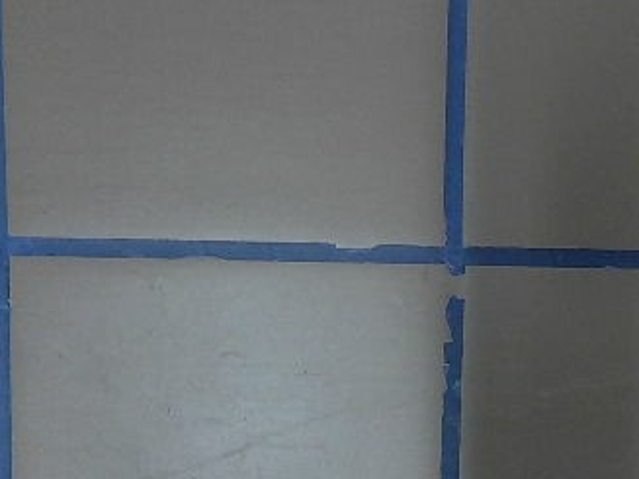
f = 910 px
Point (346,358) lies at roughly 48.4 cm from the camera.
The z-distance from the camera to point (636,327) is 46.4 cm.
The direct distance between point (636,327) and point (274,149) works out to 21.3 cm.
